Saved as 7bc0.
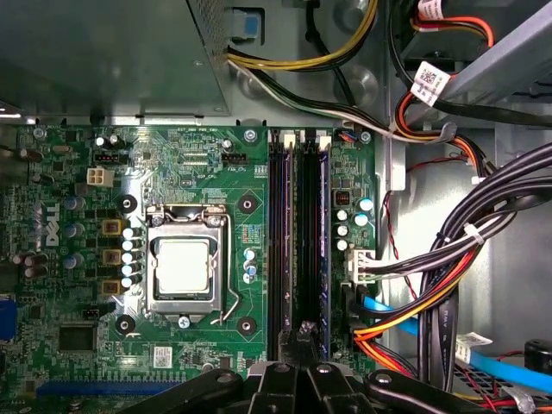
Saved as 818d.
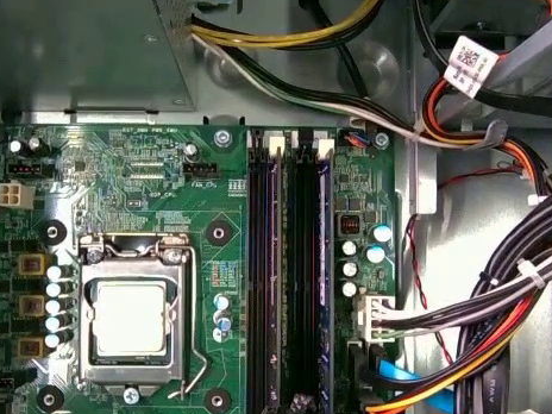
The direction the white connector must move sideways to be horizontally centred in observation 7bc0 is right.
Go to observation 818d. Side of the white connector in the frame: left.
